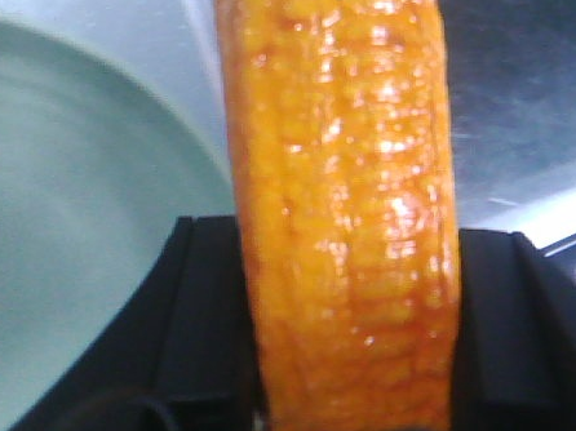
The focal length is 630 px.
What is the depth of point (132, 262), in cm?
18.9
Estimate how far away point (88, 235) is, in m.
0.188
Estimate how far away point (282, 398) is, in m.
0.091
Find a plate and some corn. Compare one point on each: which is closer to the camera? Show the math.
Plate: pixel (56, 234), depth ≈ 18.6 cm
Corn: pixel (336, 128), depth ≈ 9.0 cm
Depths: 9.0 < 18.6
Closer: corn
